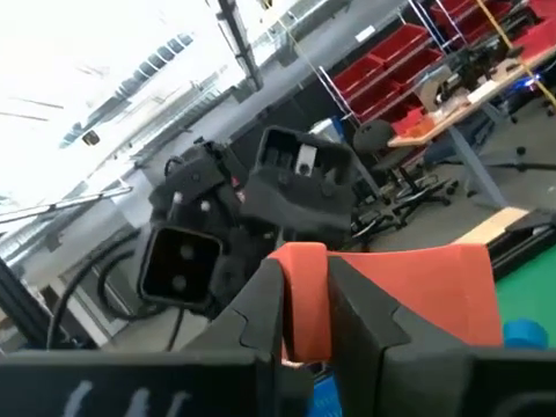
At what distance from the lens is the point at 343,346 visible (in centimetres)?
7.9

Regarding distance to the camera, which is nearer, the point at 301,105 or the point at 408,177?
the point at 408,177

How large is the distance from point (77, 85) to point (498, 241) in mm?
4054

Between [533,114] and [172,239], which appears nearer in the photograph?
[172,239]

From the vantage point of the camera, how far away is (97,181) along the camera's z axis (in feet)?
14.916

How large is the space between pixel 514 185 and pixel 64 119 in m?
4.163

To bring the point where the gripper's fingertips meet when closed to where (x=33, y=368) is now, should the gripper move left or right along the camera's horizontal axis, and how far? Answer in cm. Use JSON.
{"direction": "left", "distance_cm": 2.8}

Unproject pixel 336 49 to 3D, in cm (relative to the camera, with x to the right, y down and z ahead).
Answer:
(63.2, -173.6, 412.3)

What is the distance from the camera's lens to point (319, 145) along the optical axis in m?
0.225

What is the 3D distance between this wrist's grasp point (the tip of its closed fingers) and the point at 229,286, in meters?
0.112

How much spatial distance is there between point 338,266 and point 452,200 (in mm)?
3183

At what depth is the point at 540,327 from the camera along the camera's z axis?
40.3 centimetres

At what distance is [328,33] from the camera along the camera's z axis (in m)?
4.156

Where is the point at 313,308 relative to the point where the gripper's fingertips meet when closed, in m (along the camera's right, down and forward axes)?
(0.003, 0.004, -0.021)

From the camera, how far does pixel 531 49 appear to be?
6.403 ft

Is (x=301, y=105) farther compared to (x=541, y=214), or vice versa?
(x=301, y=105)

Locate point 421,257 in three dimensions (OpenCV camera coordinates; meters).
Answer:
(0.041, 0.014, 0.109)

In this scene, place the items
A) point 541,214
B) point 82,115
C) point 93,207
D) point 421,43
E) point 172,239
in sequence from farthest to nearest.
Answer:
point 93,207, point 82,115, point 421,43, point 541,214, point 172,239

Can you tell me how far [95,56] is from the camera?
3.458 m

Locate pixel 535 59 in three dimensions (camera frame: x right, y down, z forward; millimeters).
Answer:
(1272, -736, 1908)

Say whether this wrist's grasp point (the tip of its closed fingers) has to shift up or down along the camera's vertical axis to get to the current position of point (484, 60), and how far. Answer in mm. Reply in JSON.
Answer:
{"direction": "up", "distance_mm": 839}

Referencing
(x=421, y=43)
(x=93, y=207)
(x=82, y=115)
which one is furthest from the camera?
(x=93, y=207)

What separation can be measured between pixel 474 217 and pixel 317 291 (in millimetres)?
2758

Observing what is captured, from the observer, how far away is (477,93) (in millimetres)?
2046

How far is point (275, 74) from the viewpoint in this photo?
4366 millimetres

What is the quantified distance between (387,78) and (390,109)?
0.915ft

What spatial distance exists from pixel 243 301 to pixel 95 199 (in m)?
5.007
